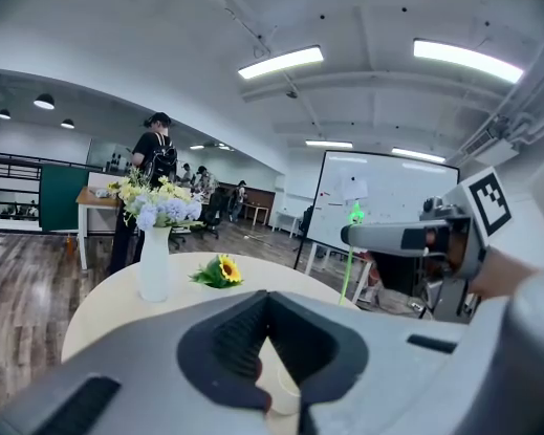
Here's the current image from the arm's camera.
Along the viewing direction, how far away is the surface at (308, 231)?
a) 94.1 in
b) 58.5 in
b) 58.5 in
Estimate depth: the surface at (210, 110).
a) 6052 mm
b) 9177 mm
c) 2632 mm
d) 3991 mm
c) 2632 mm
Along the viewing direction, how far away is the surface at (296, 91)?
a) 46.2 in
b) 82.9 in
b) 82.9 in
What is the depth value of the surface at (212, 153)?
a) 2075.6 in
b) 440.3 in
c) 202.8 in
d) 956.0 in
c) 202.8 in
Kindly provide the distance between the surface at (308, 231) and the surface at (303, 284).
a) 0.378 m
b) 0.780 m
b) 0.780 m
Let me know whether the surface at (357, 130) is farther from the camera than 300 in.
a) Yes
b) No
b) No
